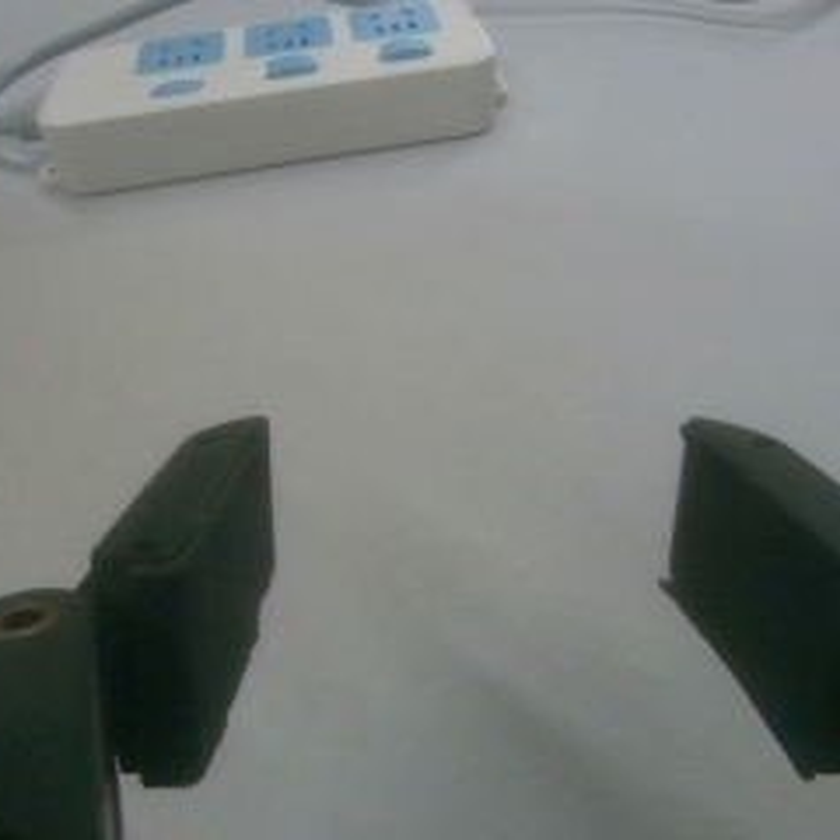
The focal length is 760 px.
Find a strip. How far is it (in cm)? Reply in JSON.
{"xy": [264, 89], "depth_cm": 26.9}
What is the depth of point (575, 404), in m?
0.193
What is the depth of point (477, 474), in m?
0.180
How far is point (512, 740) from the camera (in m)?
0.138
